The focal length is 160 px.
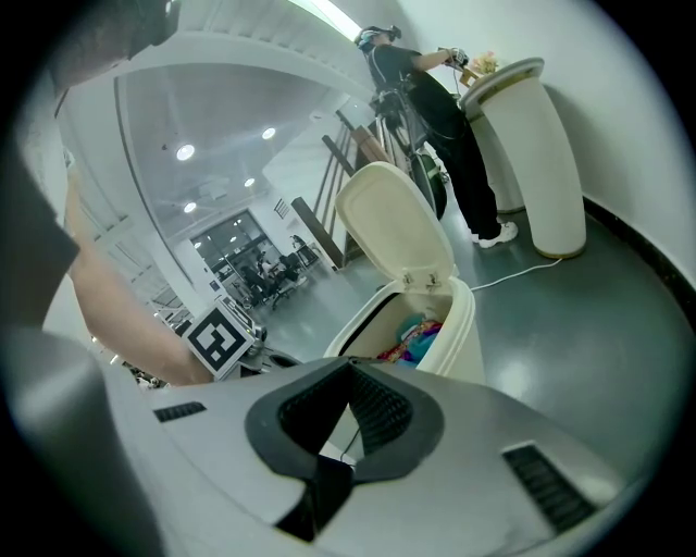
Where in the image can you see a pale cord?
[511,277]

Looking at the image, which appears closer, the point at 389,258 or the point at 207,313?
the point at 207,313

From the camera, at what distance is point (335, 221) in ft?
9.186

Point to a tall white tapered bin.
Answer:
(537,163)

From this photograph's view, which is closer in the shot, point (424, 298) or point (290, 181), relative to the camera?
point (424, 298)

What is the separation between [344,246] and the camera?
9.008ft

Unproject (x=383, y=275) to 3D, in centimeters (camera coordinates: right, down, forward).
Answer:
(32.4, -0.1, 152.6)

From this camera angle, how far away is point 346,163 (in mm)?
3488

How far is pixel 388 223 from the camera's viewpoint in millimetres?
294

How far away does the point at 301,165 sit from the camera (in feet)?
8.758

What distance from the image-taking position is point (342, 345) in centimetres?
33.3

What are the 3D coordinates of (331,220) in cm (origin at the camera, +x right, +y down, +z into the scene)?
(-31.1, -96.6, 274.7)

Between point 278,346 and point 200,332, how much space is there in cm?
179.4

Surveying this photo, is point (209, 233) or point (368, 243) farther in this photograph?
point (209, 233)

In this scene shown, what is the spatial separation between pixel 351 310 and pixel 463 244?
102.5 cm

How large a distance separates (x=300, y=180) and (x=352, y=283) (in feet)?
6.843

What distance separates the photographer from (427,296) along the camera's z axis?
31.3 cm

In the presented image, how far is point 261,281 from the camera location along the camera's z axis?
3.089m

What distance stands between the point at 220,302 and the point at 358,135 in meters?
1.862
